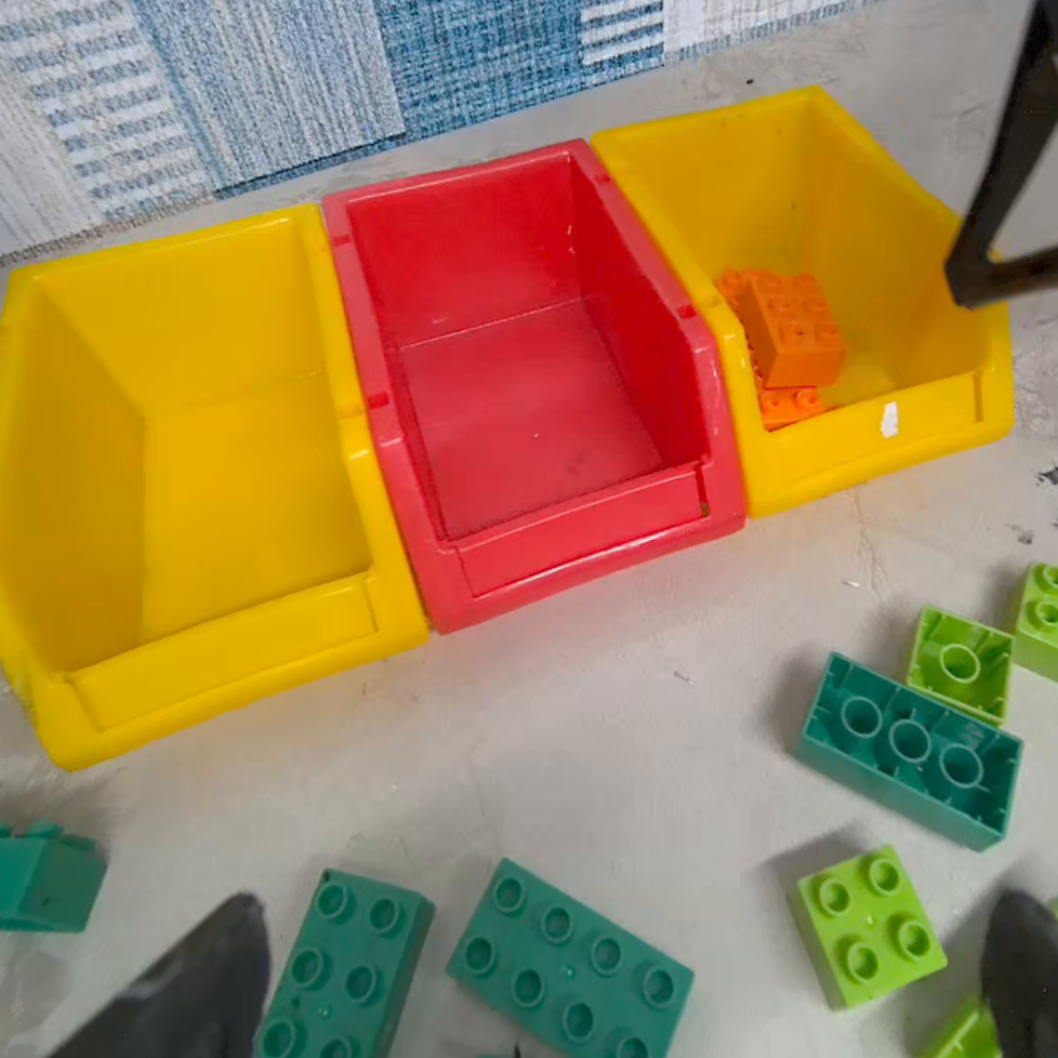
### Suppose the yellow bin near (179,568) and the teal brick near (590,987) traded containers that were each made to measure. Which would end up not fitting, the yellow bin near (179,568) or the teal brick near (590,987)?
The yellow bin.

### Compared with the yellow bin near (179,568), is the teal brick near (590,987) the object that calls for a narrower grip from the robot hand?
Yes.

